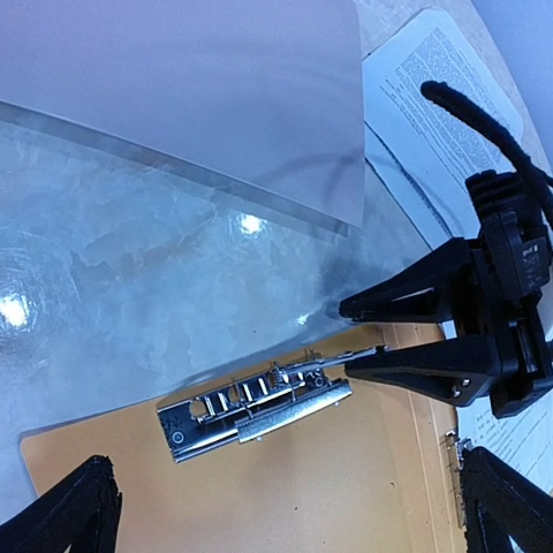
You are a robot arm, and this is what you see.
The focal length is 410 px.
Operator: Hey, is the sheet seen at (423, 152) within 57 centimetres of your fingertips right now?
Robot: Yep.
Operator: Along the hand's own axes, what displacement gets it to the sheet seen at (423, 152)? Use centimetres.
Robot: 12.3 centimetres to the right, 4.0 centimetres up and 28.1 centimetres forward.
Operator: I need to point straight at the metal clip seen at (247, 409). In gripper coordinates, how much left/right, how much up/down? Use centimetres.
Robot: 1.8 centimetres to the left and 5.7 centimetres down.
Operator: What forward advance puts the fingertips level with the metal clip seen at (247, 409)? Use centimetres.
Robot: 8.3 centimetres.
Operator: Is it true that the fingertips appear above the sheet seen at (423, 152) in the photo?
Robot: Nope.
